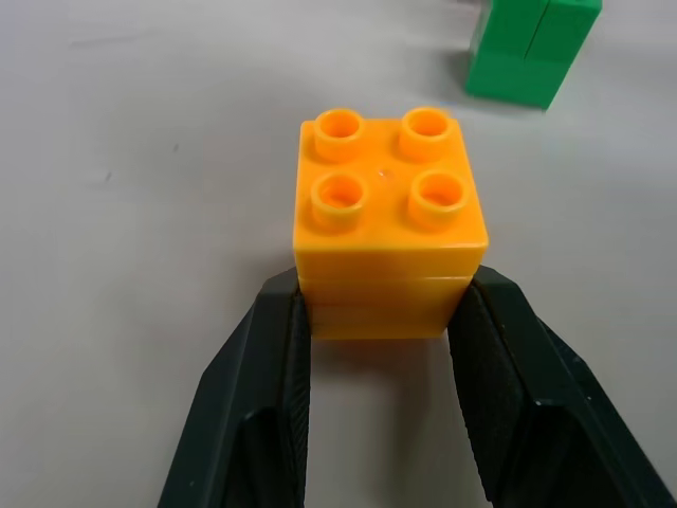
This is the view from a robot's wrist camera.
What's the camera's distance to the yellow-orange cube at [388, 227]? That's 7.3 centimetres.
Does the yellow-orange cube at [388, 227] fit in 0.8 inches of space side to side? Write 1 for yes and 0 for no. 0
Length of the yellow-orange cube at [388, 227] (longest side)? Roughly 4.8 centimetres at its longest.
